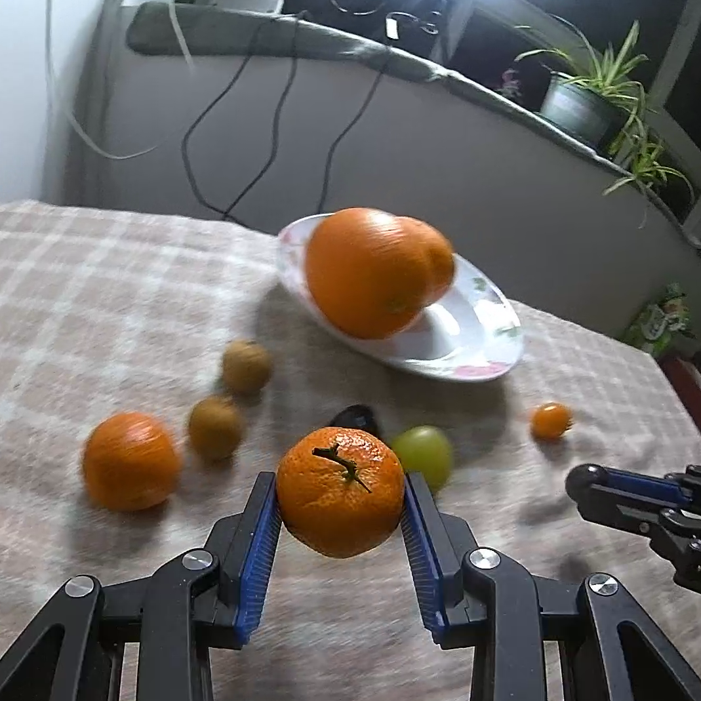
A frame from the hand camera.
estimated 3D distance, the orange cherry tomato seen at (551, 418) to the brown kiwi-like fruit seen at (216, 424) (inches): 8.0
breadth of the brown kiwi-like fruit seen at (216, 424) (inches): 0.9
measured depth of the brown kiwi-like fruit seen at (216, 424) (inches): 6.1
